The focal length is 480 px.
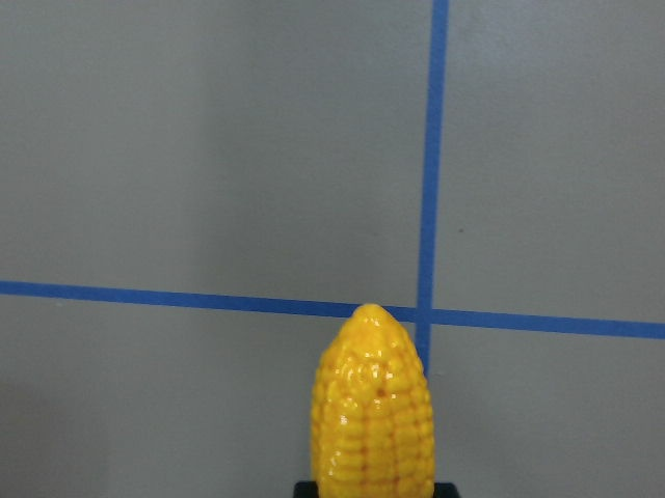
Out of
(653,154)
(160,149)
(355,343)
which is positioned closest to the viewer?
(355,343)

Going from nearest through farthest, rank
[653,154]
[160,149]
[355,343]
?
[355,343], [653,154], [160,149]

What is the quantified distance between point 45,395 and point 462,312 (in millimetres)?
311

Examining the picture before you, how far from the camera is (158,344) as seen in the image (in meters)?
0.343

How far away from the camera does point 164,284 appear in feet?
1.111

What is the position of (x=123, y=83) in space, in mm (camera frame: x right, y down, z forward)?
(-145, -114, 331)

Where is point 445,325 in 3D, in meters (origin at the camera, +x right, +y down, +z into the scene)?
(0.074, 0.051, 0.315)

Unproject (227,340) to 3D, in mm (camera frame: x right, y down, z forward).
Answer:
(-74, 66, 336)

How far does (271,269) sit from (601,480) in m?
0.257

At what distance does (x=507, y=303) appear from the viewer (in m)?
0.310

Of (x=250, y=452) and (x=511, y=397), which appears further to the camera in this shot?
(x=250, y=452)

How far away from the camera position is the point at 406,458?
0.548 feet

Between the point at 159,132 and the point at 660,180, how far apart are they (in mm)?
325

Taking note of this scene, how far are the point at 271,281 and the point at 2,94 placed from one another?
0.779ft

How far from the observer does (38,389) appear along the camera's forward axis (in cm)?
35.8

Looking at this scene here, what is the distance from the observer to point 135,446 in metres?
0.351

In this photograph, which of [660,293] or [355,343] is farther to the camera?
[660,293]

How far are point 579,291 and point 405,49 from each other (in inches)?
7.45

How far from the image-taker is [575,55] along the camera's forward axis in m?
0.293

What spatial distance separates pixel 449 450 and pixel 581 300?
5.17 inches

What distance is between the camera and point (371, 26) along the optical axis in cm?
30.7

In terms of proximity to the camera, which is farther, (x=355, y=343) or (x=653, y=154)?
(x=653, y=154)

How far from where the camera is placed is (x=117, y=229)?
1.116 ft
